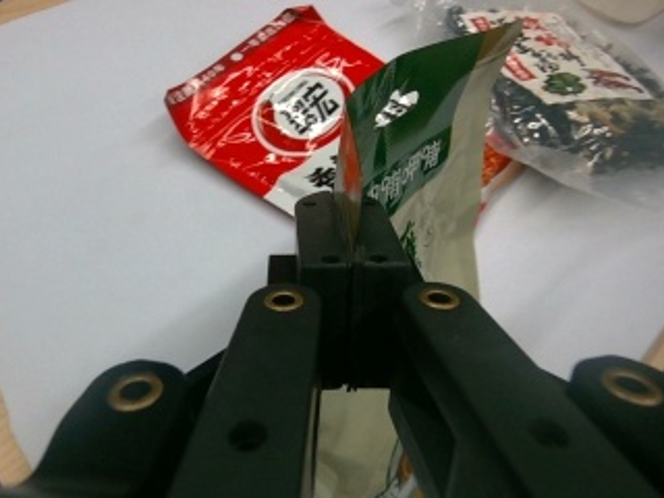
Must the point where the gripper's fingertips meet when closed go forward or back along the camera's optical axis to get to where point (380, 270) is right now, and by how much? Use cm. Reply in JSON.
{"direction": "back", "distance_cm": 2.3}

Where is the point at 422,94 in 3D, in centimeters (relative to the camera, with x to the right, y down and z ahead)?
(2.3, -4.0, 11.9)

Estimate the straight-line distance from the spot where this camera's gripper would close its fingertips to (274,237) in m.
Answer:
0.164

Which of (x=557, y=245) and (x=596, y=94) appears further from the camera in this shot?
(x=596, y=94)

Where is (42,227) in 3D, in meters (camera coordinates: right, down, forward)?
(-0.174, -0.013, 0.259)

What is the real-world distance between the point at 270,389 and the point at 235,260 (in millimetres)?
207

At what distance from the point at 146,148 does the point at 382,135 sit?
23.0cm

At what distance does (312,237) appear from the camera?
0.318 ft

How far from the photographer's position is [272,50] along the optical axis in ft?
1.088

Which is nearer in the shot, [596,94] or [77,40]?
[596,94]

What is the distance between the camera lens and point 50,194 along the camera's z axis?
0.272m

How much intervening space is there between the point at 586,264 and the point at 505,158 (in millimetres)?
80

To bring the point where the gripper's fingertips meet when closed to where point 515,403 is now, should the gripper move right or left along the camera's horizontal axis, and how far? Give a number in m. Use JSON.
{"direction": "right", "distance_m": 0.023}

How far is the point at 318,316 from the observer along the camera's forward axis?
2.89 inches

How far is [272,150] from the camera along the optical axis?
29.7cm

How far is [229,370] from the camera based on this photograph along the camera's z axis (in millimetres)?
60

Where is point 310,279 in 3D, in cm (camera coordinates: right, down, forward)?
(-0.4, 0.6, 8.6)

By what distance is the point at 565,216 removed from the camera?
0.975 ft

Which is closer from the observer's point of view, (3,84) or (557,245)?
(557,245)

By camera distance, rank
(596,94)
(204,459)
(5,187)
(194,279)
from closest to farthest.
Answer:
(204,459), (194,279), (5,187), (596,94)

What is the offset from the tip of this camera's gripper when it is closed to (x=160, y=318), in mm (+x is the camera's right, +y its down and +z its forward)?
(-89, 41, 126)

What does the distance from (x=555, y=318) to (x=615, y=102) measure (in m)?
0.165

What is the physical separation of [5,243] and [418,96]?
0.253 meters

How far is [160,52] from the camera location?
359 millimetres

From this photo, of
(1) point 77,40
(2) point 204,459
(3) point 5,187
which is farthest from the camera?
(1) point 77,40

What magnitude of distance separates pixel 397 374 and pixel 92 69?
1.191ft

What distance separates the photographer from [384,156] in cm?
12.7
